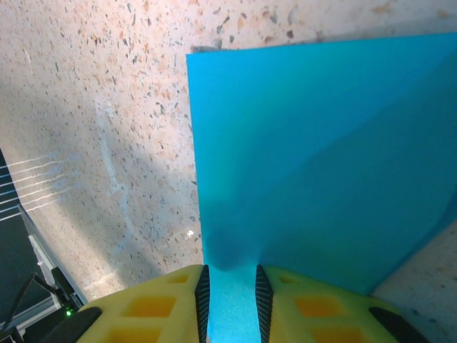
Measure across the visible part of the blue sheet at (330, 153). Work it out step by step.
True size: about 5.8 cm
Endpoints: (321, 43), (341, 285)
Size in the image = sqrt((341 - 321)^2 + (285 - 43)^2) = 243 px
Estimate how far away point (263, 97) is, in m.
0.068
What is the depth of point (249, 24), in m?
0.067
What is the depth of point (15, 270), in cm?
63.2
